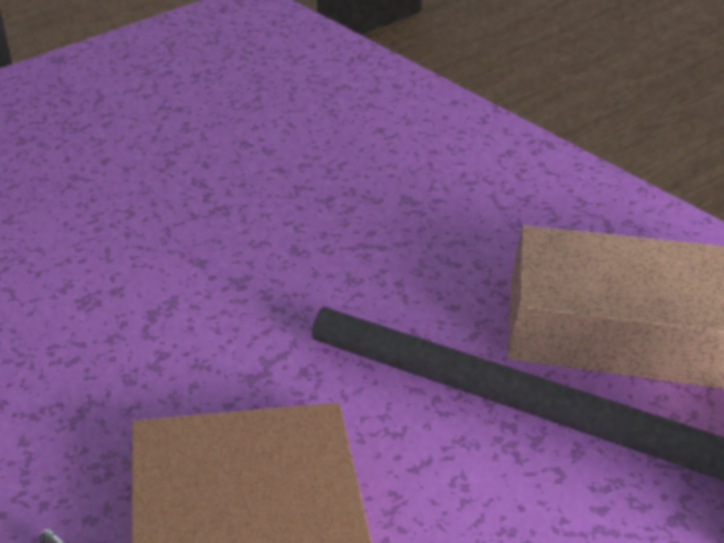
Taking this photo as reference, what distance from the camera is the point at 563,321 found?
61.5 centimetres

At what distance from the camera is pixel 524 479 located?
563 mm

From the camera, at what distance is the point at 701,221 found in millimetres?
776

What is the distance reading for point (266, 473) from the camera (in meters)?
0.52

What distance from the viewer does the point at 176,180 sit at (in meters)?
0.80

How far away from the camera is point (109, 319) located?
0.65m

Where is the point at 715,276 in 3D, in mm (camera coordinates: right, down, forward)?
(226, 5, 644)

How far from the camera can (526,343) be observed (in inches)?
24.82

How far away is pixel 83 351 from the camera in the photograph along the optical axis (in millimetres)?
624

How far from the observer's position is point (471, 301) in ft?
2.25
